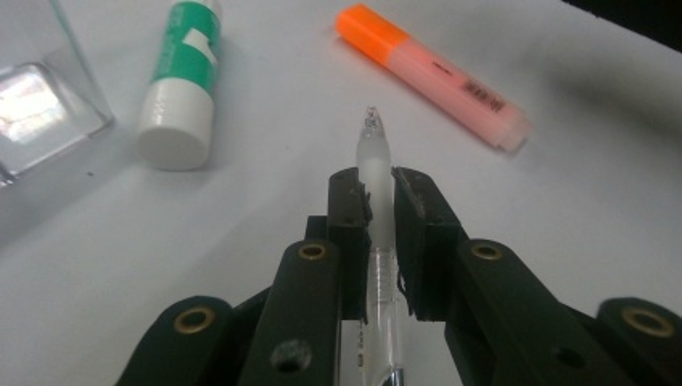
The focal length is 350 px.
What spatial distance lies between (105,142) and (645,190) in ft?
0.853

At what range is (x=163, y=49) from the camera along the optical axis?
5.80 inches

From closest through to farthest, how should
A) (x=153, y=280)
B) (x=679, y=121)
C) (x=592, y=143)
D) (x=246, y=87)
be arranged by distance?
(x=153, y=280)
(x=246, y=87)
(x=592, y=143)
(x=679, y=121)

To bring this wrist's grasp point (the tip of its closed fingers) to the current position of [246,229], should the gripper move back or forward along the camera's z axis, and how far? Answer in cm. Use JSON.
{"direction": "forward", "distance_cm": 2.0}

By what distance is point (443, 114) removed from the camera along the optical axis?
18.7 centimetres

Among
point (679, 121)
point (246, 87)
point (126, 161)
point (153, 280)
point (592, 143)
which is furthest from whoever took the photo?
point (679, 121)

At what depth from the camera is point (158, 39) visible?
0.184 m

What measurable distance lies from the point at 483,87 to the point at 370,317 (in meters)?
0.147

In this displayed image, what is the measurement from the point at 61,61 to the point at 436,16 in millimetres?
224

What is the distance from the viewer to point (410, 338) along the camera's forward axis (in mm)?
116

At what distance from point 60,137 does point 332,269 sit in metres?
0.135

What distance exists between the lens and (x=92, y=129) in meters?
0.142

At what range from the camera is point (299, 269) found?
6.8 cm

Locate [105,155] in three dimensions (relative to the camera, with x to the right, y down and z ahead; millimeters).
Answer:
(-95, -15, 140)

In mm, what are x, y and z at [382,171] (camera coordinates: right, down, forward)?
(12, -6, 103)

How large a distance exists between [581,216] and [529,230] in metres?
0.032

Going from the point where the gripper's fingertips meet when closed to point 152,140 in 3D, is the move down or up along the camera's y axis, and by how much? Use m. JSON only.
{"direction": "up", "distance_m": 0.021}

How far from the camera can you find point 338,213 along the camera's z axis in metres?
0.084

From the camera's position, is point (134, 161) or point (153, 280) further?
point (134, 161)

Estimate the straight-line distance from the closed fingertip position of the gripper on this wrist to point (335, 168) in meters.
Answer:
0.047

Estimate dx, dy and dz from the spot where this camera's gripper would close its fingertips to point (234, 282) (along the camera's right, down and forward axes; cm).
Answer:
(-4.7, 2.9, 0.8)

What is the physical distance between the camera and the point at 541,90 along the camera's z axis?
0.708ft

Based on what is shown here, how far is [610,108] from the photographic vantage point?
218mm

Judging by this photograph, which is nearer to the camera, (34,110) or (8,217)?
(8,217)

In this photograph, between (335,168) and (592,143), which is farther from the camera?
(592,143)

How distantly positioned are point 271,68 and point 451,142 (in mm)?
102

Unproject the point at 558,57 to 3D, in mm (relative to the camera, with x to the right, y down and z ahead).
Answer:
(153, -95, 243)
